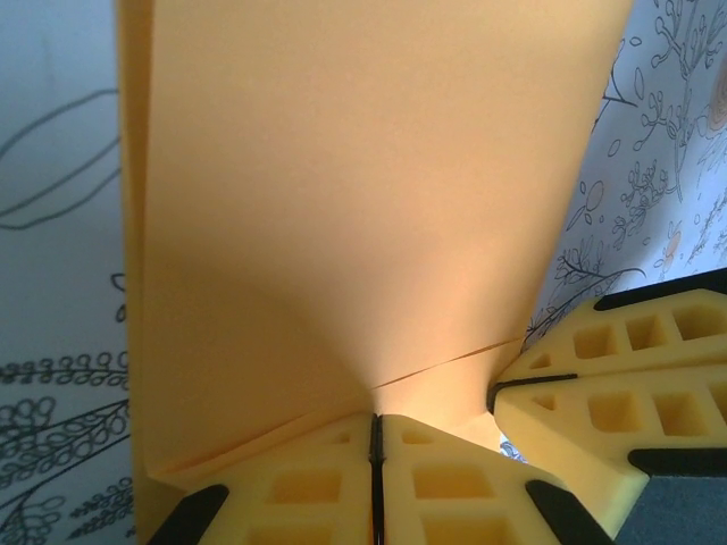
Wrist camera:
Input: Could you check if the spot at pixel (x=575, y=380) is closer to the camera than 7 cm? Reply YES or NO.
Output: NO.
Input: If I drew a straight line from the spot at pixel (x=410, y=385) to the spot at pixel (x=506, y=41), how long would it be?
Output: Around 71 mm.
